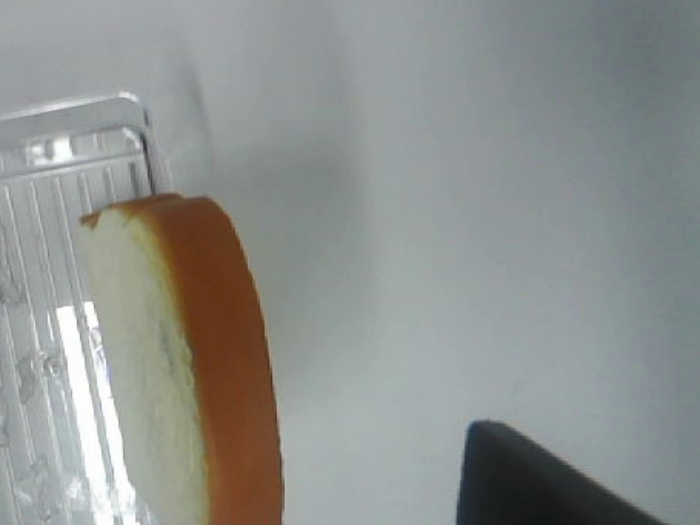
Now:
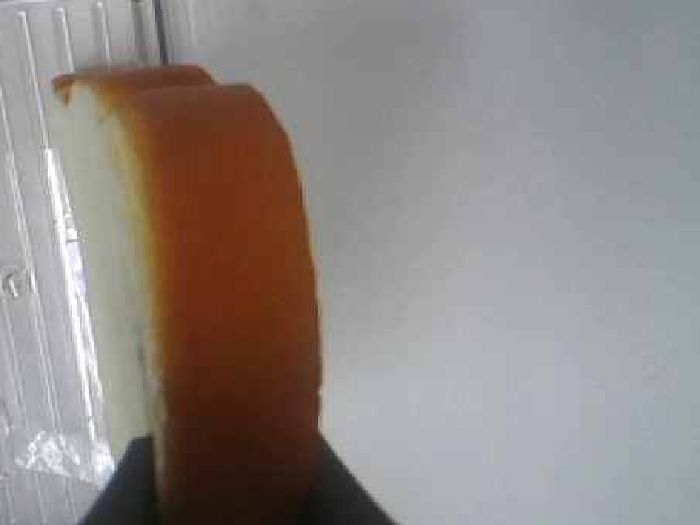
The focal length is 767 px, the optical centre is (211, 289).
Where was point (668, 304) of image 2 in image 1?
[508, 337]
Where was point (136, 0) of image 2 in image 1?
[132, 165]
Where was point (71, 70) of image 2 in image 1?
[90, 211]
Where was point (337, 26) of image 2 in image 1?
[264, 172]
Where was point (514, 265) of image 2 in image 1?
[401, 320]
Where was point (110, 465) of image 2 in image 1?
[130, 496]
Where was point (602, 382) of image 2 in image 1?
[475, 398]
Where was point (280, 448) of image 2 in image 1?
moved
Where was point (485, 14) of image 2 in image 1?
[356, 158]
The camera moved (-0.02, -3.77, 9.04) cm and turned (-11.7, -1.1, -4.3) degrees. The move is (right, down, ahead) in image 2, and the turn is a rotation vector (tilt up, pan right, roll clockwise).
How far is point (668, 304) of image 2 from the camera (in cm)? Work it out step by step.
Same point in image 1: (508, 337)
Lens distortion: small
Without the rotation = (508, 337) rotated by (11.7, 1.1, 4.3) degrees = (528, 203)
Parallax in x = 528 - 668 = -140 px
Pixels from centre = 528 - 211 = 317 px
Depth = (focal length · move right - pixels from centre · move ahead) / parallax = (767 · (-0.02) - 317 · 9.04) / (-140) = (-15.34 - 2865.68) / (-140) = -2881.02 / (-140) = 20.6 cm
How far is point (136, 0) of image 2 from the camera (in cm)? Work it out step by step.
Same point in image 1: (132, 165)
Lens distortion: small
Without the rotation = (132, 165) rotated by (11.7, 1.1, 4.3) degrees = (159, -9)
Parallax in x = 159 - 136 = 23 px
Pixels from centre = 159 - 211 = -52 px
Depth = (focal length · move right - pixels from centre · move ahead) / parallax = (767 · (-0.02) - (-52) · 9.04) / 23 = (-15.34 - (-470.08)) / 23 = 454.74 / 23 = 19.8 cm
